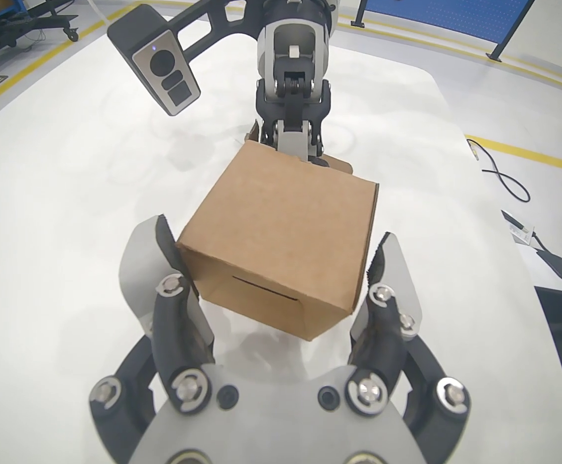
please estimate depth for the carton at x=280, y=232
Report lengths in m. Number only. 0.11
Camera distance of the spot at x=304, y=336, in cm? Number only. 15
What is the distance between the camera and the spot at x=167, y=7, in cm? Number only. 215
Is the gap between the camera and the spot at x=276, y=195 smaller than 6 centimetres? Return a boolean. false
